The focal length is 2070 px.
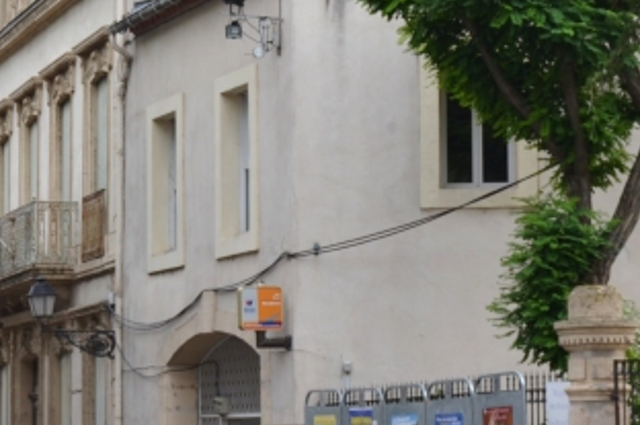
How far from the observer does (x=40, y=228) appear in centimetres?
3454

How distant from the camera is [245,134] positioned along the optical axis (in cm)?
2849

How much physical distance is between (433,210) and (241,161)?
3.52 m

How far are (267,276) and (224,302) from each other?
4.66ft

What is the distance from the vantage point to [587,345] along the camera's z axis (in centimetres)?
1954

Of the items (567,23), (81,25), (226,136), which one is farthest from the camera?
(81,25)

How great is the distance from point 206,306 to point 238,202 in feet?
4.96

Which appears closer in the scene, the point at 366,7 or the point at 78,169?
the point at 366,7

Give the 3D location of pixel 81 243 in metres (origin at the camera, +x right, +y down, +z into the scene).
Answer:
(-3.93, 0.51, 34.01)

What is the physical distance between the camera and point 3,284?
36.2 m

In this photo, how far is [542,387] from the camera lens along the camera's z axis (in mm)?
21173

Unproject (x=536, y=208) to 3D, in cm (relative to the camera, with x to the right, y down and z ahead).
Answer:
(232, -5, 2253)

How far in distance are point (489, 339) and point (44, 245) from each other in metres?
10.8

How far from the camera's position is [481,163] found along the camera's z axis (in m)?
26.4

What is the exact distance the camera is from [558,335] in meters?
20.4

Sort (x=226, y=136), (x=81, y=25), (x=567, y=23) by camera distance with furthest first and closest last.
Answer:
1. (x=81, y=25)
2. (x=226, y=136)
3. (x=567, y=23)

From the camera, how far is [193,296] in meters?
29.1

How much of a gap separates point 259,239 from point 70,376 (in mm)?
8981

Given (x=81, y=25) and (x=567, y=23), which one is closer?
(x=567, y=23)

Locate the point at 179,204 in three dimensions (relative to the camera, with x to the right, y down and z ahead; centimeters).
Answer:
(-203, -12, 2995)

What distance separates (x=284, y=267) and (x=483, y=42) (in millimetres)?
5361

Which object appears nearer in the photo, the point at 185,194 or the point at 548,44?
the point at 548,44

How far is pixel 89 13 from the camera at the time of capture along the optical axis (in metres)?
33.9
